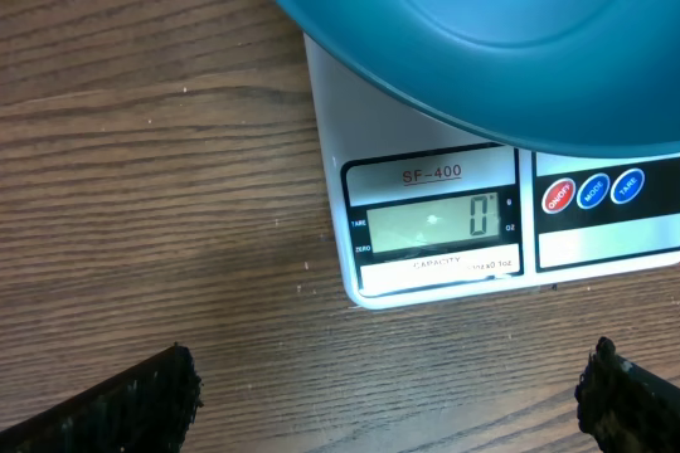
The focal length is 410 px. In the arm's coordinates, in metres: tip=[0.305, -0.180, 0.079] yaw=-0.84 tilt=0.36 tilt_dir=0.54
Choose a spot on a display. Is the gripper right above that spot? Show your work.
Display: at (456, 219)
Spot straight below the gripper: (382, 292)
Gap right in the image ≈ 0.029 m
Gap up in the image ≈ 0.031 m
Image right, in the arm's axes = (cos(yaw), sin(yaw)) = (cos(-0.84), sin(-0.84)) = (0.667, -0.745)
Image up, in the arm's axes = (-sin(yaw), cos(yaw)) = (0.745, 0.667)
Move = gap right · image right + gap up · image up = 0.029 · (0.667, -0.745) + 0.031 · (0.745, 0.667) = (0.042, -0.001) m
Target = tip + move = (0.305, -0.180) + (0.042, -0.001) = (0.347, -0.181) m
Distance to move = √(0.042² + (-0.001)²) = 0.042 m
Lined up (within 0.02 m)? 0.042 ≥ 0.02, so no
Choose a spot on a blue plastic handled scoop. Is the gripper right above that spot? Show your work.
Blue plastic handled scoop: at (577, 77)
Spot straight below the gripper: (382, 292)
Gap right in the image ≈ 0.064 m
Gap up in the image ≈ 0.081 m
Image right, in the arm's axes = (cos(yaw), sin(yaw)) = (cos(-0.84), sin(-0.84)) = (0.667, -0.745)
Image up, in the arm's axes = (-sin(yaw), cos(yaw)) = (0.745, 0.667)
Move = gap right · image right + gap up · image up = 0.064 · (0.667, -0.745) + 0.081 · (0.745, 0.667) = (0.103, 0.006) m
Target = tip + move = (0.305, -0.180) + (0.103, 0.006) = (0.408, -0.174) m
Distance to move = √(0.103² + 0.006²) = 0.103 m
Lined up (within 0.02 m)? 0.103 ≥ 0.02, so no
